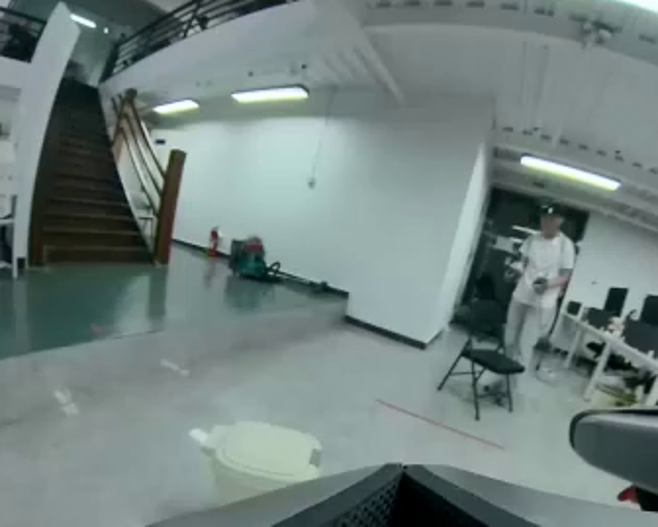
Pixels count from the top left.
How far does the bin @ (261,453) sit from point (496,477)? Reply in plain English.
About 1.22 metres.
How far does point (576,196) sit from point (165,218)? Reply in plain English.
About 5.62 metres.
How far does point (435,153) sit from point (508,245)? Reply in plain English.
About 2.61 metres.
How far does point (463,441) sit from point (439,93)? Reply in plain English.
About 3.42 metres.
